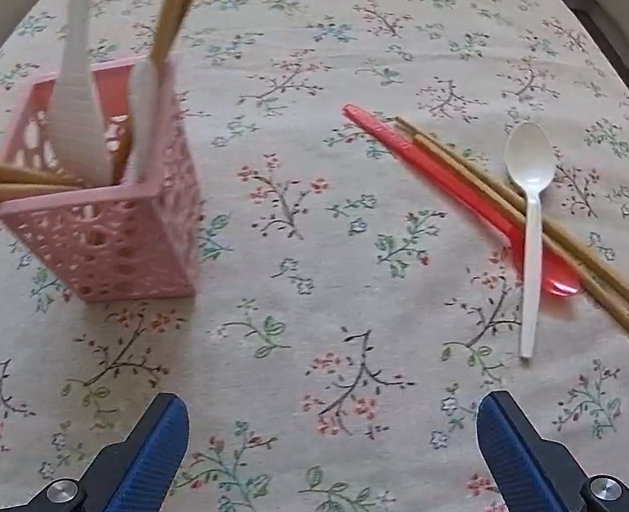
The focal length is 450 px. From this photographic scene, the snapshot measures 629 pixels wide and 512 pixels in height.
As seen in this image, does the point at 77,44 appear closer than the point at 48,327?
Yes

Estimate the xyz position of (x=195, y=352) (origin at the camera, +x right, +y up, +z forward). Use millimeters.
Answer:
(-60, -48, 218)

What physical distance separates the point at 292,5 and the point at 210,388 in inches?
12.95

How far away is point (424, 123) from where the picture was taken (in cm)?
29.5

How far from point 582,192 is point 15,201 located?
1.075 ft

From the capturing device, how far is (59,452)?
189mm

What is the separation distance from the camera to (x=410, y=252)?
0.814ft

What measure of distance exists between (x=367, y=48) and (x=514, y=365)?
26.4 centimetres

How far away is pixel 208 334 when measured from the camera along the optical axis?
22.2 cm

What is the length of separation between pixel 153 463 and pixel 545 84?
388 mm

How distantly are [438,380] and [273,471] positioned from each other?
3.66 inches

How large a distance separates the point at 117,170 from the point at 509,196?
0.23m

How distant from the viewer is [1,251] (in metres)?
0.24

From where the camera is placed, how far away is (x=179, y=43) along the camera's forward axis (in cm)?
33.5

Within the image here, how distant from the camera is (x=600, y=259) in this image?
24.7 centimetres

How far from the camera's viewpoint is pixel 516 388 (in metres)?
0.22

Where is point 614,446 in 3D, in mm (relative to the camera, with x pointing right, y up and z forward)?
(170, -106, 199)

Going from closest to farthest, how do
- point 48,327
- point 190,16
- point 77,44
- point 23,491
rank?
1. point 77,44
2. point 23,491
3. point 48,327
4. point 190,16

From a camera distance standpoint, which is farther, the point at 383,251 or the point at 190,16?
the point at 190,16

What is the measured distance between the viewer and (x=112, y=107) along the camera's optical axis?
0.624ft

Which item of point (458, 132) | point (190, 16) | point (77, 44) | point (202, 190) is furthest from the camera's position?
point (190, 16)

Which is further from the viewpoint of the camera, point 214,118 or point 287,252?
point 214,118

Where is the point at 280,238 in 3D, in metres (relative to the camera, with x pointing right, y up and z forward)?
(-0.019, 0.010, 0.250)
